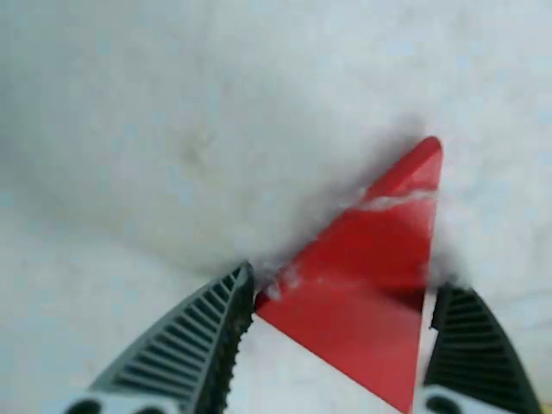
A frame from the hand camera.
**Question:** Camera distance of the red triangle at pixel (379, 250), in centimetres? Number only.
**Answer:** 11.1

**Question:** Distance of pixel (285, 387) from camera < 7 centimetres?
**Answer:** No

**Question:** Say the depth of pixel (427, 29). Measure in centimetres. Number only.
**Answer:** 8.8

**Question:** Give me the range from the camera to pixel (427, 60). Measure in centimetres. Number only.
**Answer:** 9.1

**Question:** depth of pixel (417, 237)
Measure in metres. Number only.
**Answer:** 0.109

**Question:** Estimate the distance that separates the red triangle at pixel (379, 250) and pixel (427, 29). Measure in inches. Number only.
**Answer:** 2.2

